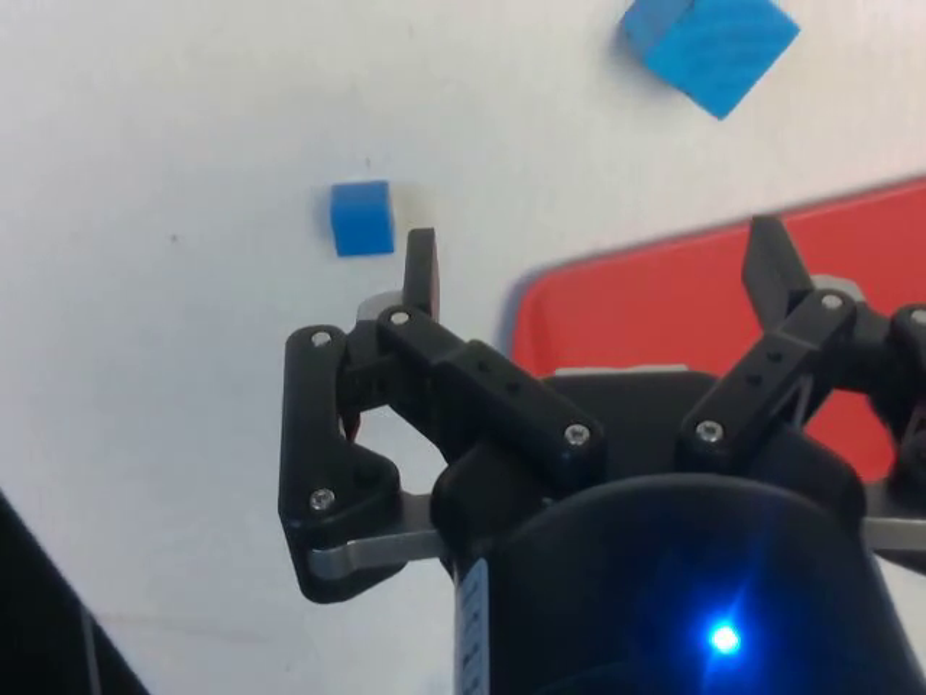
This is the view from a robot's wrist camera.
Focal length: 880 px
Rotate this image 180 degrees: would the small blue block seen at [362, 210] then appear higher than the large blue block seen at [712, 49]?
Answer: yes
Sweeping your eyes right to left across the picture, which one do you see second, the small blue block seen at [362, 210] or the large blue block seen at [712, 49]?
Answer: the small blue block
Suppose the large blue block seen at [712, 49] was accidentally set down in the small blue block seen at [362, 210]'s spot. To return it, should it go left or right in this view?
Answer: right
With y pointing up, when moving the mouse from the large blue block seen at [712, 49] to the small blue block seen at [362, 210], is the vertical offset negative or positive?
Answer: negative
